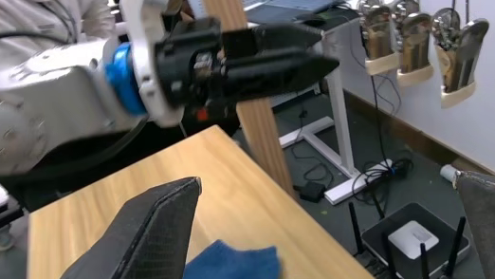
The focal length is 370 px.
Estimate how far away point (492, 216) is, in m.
0.09
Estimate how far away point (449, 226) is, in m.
1.02
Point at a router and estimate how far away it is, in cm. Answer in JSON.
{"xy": [411, 238], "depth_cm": 100.8}
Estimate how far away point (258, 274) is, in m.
0.33
